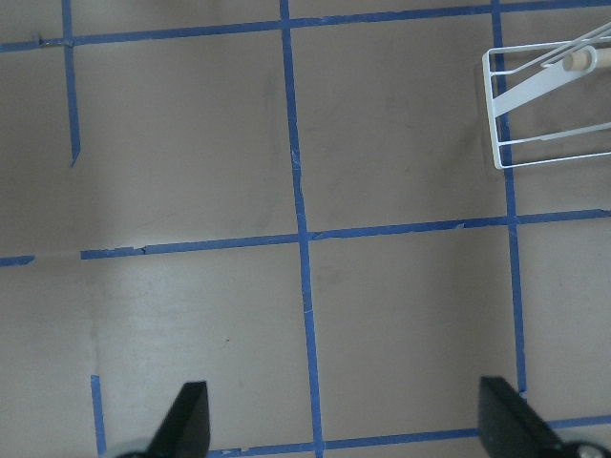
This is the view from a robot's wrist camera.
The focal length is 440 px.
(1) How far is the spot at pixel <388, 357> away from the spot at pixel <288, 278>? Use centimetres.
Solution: About 14.3cm
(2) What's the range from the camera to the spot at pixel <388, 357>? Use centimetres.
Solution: About 50.1cm
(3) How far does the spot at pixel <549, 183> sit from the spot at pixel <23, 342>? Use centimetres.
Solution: About 61.6cm
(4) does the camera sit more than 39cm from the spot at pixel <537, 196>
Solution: Yes
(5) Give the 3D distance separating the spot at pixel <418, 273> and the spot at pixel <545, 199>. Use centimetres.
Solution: About 16.5cm
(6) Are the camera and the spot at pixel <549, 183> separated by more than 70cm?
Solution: No
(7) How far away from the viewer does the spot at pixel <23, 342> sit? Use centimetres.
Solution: About 49.5cm
